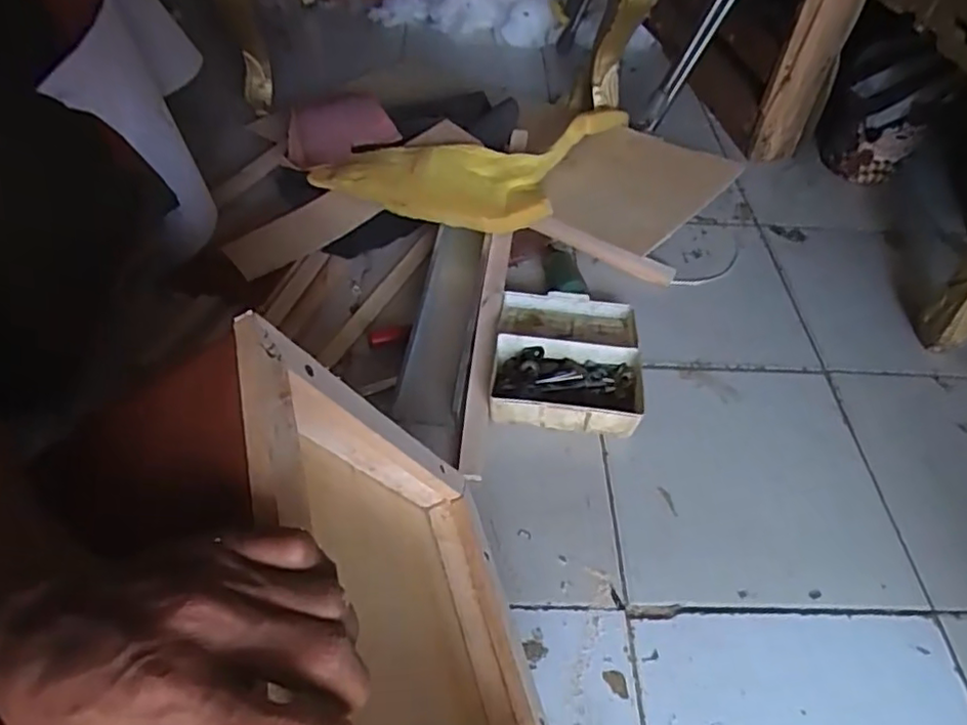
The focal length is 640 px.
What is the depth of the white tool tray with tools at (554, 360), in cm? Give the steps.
Edges: (491, 374), (642, 373)
Real size ≈ 18.2 cm
Size in the image = √((642 - 491)² + (374 - 373)²) = 151 px
Depth = focal length · real size / size in the image = 640 · 18.2 / 151 = 77.1 cm
